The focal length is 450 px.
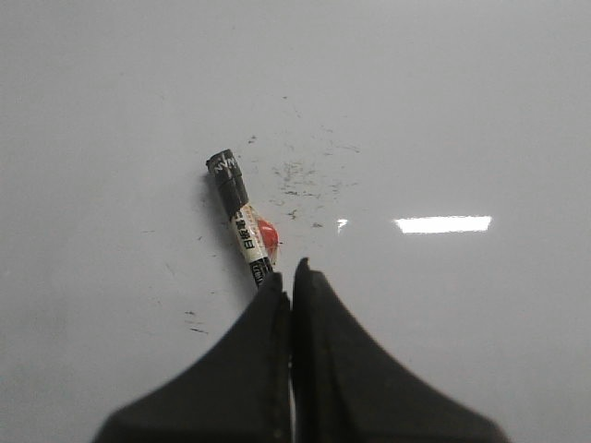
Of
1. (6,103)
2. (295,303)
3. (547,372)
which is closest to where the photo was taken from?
(295,303)

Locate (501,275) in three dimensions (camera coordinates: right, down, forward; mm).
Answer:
(148, 54, 328)

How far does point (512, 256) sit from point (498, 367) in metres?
0.079

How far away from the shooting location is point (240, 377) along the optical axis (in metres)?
0.071

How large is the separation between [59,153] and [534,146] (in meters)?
0.354

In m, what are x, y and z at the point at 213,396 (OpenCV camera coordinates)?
(-0.012, 0.027, 0.064)

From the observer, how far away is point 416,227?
33.3 cm

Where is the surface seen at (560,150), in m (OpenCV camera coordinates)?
(0.195, -0.037, 0.338)

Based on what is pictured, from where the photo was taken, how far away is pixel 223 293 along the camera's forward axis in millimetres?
330

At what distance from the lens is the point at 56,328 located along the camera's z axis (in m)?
0.327

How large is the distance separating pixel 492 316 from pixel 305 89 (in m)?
0.214

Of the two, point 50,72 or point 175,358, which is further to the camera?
point 50,72

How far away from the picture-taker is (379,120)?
343 mm

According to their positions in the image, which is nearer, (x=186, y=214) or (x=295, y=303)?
(x=295, y=303)

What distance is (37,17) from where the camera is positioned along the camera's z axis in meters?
0.356

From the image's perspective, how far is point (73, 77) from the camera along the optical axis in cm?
34.9

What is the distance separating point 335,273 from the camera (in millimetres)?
330

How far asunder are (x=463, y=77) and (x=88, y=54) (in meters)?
0.288

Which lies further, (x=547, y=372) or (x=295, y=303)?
(x=547, y=372)

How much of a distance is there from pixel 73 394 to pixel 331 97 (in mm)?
285

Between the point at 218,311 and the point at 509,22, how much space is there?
30.9 cm

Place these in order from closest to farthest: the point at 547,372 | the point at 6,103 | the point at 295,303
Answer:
the point at 295,303 < the point at 547,372 < the point at 6,103

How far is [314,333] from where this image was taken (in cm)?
9.1
